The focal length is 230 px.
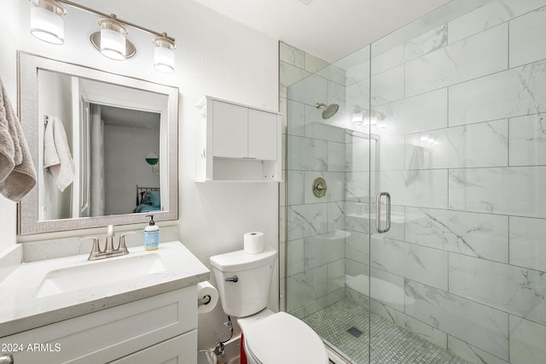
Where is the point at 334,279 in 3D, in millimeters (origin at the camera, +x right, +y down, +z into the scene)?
(501, 791, 1846)

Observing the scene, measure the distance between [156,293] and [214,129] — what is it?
898mm

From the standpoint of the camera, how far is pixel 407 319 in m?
1.64

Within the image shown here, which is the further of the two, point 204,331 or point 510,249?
point 204,331

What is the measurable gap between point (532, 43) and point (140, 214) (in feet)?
7.30

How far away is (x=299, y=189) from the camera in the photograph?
1908mm

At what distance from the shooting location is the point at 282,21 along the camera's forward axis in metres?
1.68

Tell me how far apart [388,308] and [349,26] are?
2142 millimetres

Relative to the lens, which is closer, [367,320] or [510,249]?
[510,249]

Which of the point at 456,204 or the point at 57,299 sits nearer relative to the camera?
the point at 57,299

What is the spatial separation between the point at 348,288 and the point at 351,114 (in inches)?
52.7

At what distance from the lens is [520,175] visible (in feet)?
3.84

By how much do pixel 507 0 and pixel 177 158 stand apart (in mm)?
1939

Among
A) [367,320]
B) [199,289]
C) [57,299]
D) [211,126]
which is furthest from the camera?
[367,320]

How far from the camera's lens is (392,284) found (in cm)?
172

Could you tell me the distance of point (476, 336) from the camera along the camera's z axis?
135 cm

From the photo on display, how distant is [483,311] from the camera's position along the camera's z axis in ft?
4.33

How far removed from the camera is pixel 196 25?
1.48m

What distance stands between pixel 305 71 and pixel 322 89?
15.1 inches

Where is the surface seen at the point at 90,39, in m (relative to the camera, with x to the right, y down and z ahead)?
(-0.93, -0.72, 1.16)

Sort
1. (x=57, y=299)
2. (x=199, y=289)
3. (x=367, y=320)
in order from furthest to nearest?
(x=367, y=320) > (x=199, y=289) > (x=57, y=299)

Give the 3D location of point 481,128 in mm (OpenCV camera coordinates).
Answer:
(1198, -306, 1310)

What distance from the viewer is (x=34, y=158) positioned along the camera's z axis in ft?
3.38
